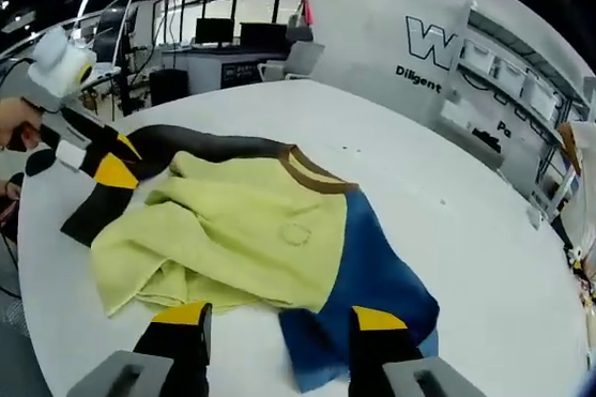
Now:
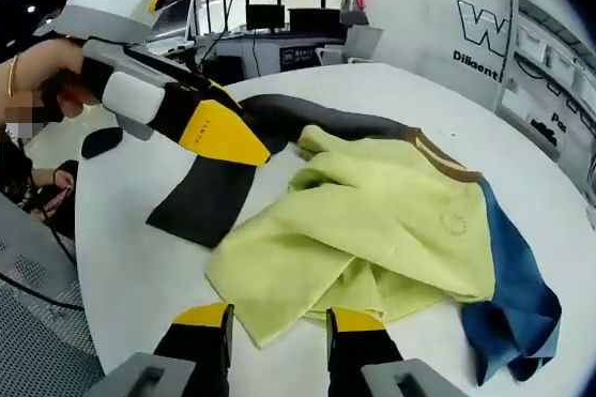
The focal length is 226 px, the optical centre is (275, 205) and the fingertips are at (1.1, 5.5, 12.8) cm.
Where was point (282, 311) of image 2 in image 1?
[121, 293]
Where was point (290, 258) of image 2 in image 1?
[129, 256]
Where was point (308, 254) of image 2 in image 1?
[140, 254]
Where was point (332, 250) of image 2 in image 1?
[154, 253]
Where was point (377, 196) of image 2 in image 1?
[206, 212]
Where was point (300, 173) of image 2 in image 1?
[150, 194]
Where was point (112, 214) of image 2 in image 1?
[41, 223]
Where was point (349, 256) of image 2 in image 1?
[164, 258]
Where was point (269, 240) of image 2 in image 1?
[118, 243]
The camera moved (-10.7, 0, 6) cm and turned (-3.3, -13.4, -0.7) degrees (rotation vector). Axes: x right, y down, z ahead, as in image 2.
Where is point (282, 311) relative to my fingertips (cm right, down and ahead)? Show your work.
In image 1: (121, 293)
Lens distortion: too large to triangulate
Depth: about 13.8 cm
Right of the camera: about 0.4 cm
Down from the camera: about 7.1 cm
Offset = (right, down, depth) - fingertips = (0.4, 7.1, 13.8) - (1.1, 5.5, 12.8) = (-0.7, 1.6, 1.0) cm
Would closing now pinch that exact spot? maybe
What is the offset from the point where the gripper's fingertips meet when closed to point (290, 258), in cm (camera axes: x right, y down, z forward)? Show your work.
In image 1: (129, 256)
Lens distortion: too large to triangulate
Depth: about 16.0 cm
Right of the camera = (x - centre x) * depth / focal length = (290 - 275) * 16.0 / 226 = 1.1 cm
Down from the camera = (y - centre y) * depth / focal length = (258 - 205) * 16.0 / 226 = 3.8 cm
Offset = (right, down, depth) - fingertips = (1.1, 3.8, 16.0) - (1.1, 5.5, 12.8) = (0.0, -1.7, 3.2) cm
Would closing now pinch that exact spot? no
